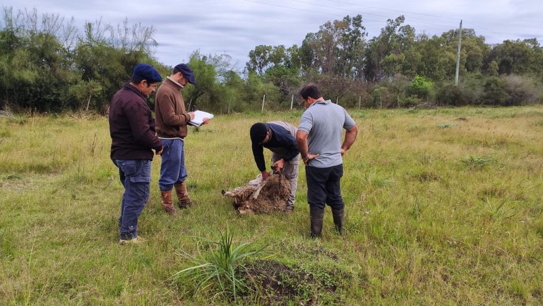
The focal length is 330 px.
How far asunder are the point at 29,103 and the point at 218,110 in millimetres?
10453

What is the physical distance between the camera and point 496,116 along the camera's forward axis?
625 inches

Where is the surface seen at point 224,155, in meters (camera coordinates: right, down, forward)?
(-1.09, 0.05, 7.57)

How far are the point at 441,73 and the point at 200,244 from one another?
43.1 meters

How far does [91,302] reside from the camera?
249 cm

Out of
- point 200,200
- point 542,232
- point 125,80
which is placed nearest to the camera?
point 542,232

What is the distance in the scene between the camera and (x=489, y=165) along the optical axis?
6.23m

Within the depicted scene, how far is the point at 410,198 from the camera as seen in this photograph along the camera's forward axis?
15.6ft

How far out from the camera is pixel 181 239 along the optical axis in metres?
3.50

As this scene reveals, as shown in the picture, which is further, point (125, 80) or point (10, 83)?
point (125, 80)

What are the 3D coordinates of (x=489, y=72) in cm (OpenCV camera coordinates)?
(2708, -994, 4072)

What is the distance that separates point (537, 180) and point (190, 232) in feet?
18.4

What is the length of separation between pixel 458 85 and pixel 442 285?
1179 inches

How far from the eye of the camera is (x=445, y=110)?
73.7 feet

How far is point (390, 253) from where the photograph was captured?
3.27 meters

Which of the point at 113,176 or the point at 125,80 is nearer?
the point at 113,176

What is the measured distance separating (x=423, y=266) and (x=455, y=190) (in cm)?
254

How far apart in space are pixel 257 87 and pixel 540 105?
2163 centimetres

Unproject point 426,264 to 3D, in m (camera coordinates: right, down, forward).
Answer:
(1.45, 1.05, 3.09)

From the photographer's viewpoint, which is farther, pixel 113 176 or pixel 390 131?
pixel 390 131

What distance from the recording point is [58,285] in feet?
8.77

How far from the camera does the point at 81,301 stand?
2.48m

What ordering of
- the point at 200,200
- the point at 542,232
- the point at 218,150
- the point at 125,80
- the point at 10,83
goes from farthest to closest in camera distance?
the point at 125,80
the point at 10,83
the point at 218,150
the point at 200,200
the point at 542,232
